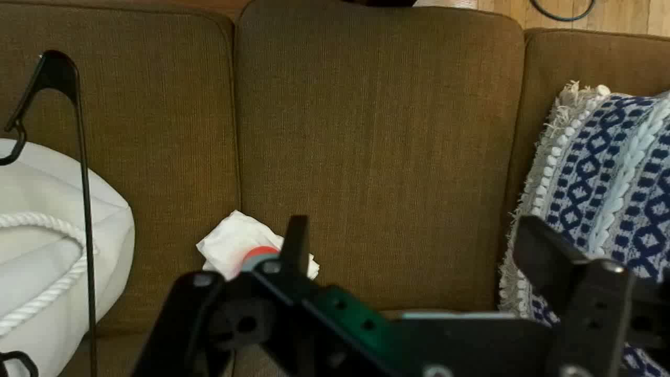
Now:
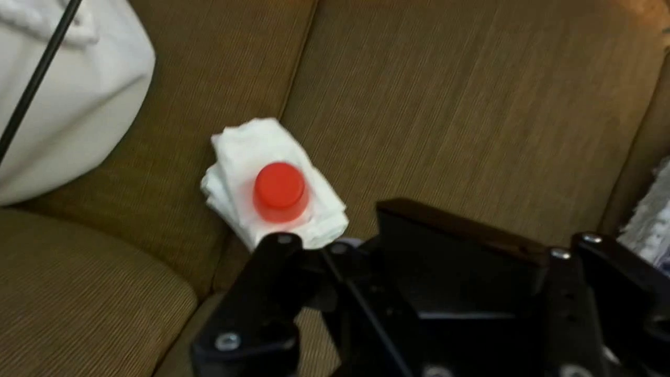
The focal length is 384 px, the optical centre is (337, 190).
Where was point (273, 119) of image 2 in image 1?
[236, 212]
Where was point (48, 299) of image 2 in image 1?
out of view
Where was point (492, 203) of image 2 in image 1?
[420, 215]
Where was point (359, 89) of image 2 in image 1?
[293, 165]
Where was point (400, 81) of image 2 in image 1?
[322, 148]
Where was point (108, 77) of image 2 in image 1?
[109, 250]
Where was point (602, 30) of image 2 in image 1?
[467, 48]
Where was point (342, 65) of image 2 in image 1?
[272, 151]
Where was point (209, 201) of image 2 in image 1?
hidden
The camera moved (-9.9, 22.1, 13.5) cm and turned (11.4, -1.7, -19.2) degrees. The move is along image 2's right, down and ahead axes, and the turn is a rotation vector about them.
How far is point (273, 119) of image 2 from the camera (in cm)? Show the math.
Same point in image 1: (236, 212)
Lens distortion: small
With the camera's turn undone = (236, 212) rotated by (-11.4, 1.7, 19.2) degrees = (231, 255)
Shift in y = 255 - 119 = 136 px
Pixels from centre = 255 - 190 = 65 px
Depth = (focal length · move down - pixels from centre · move ahead) / shift = (384 · 22.1 - 65 · 13.5) / 136 = (8486.4 - 877.5) / 136 = 7608.9 / 136 = 55.9 cm
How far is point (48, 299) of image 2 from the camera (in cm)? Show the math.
Same point in image 1: out of view, so can't triangulate
Depth by eye ≈ 35.0 cm
